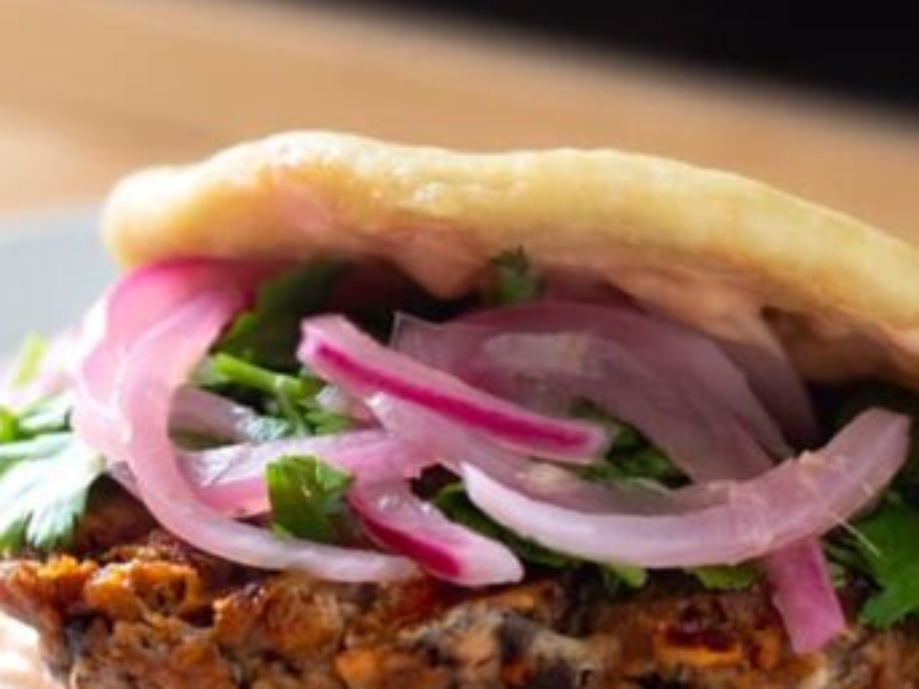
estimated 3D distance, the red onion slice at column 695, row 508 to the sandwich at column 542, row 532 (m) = 0.017
